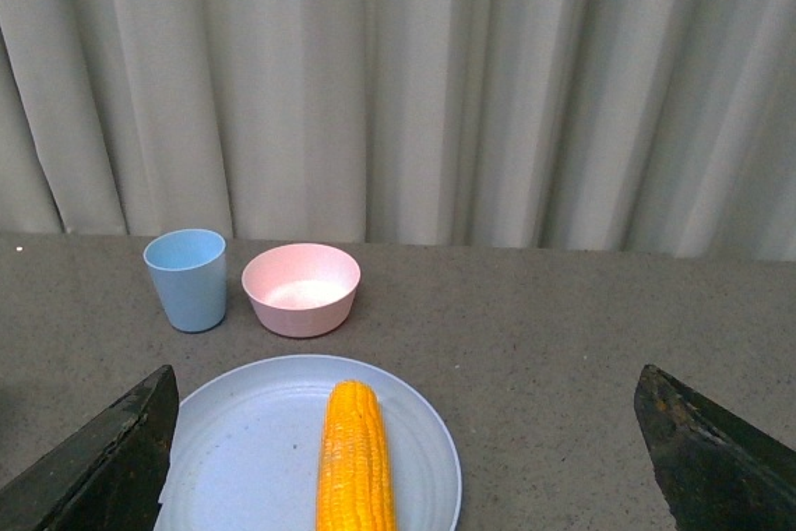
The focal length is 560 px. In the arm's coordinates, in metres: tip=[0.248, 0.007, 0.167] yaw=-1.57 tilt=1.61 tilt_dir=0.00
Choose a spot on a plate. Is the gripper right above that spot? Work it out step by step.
Plate: pixel (235, 523)
Where the gripper would land: below the image
Error right in the image ≈ -0.093 m
Error up in the image ≈ 0.166 m
Image right, in the arm's axes = (cos(yaw), sin(yaw)) = (cos(-1.57), sin(-1.57)) = (0.001, -1.000)
Image up, in the arm's axes = (-sin(yaw), cos(yaw)) = (1.000, 0.001)
Move = error right * image right + error up * image up = -0.093 * (0.001, -1.000) + 0.166 * (1.000, 0.001) = (0.166, 0.093) m
Goal = tip + move = (0.248, 0.007) + (0.166, 0.093) = (0.414, 0.100) m
Distance to move = sqrt(0.166^2 + 0.093^2) = 0.190 m
Lined up (within 0.02 m)? 0.190 >= 0.02, so no
